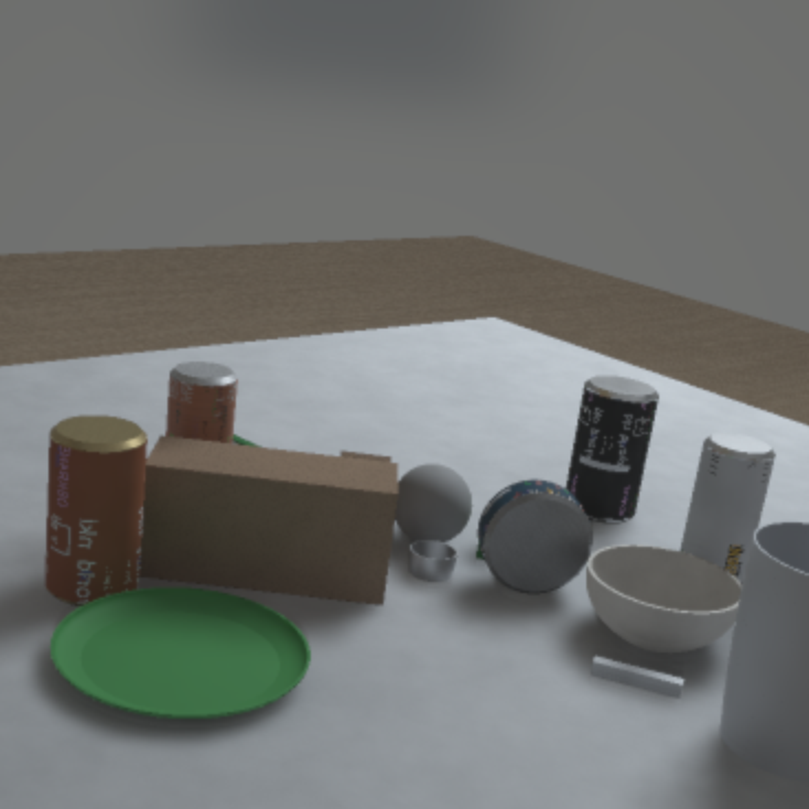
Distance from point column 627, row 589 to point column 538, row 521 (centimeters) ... 9.0
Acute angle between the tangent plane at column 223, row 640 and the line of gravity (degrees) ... 90
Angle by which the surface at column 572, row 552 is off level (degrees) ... 89
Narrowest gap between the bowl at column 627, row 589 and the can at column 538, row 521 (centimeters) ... 1.0
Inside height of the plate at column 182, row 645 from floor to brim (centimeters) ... 1.0
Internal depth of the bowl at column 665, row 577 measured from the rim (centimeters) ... 4.4
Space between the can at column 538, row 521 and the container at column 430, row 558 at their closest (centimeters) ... 1.8
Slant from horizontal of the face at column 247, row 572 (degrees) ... 90
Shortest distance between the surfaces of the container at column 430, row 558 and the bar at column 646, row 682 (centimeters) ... 15.0
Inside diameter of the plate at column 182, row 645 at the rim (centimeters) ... 16.3
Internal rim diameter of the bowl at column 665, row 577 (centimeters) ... 10.8
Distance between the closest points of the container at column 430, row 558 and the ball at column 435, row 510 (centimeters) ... 1.2
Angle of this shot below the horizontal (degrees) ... 17
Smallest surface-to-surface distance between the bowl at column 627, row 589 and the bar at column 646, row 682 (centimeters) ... 3.0
